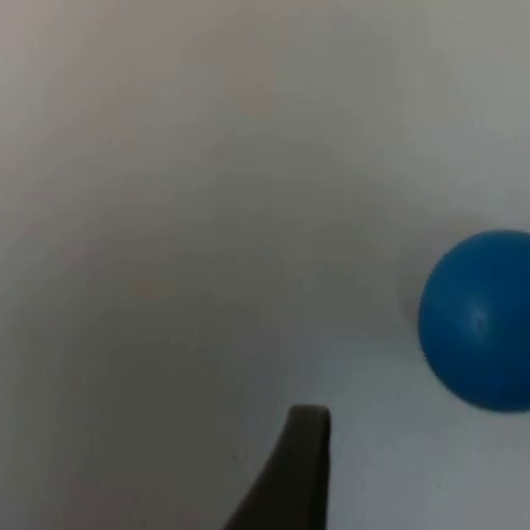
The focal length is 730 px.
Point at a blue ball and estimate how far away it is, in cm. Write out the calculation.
Position in the image: (507, 324)
Opposite edges: (507, 230), (507, 411)
Apparent size = 411 - 230 = 181 px
Real size ≈ 4.4 cm
Depth = focal length × real size / apparent size = 730 × 4.4 / 181 = 17.7 cm
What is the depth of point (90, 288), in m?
0.204
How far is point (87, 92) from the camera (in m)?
0.199
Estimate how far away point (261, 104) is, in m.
0.201
